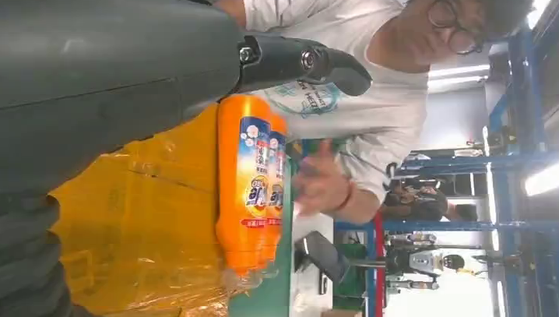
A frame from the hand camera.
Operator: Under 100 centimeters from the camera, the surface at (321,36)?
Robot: Yep.
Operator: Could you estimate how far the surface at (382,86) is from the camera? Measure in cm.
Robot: I'd estimate 67.1 centimeters.
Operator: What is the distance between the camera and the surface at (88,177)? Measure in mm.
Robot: 313 millimeters or so.
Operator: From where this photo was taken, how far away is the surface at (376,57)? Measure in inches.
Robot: It's roughly 25.2 inches from the lens.
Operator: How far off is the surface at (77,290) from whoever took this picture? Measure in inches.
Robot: Close to 11.7 inches.
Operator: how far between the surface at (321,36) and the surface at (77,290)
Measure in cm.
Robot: I get 57.4 centimeters.
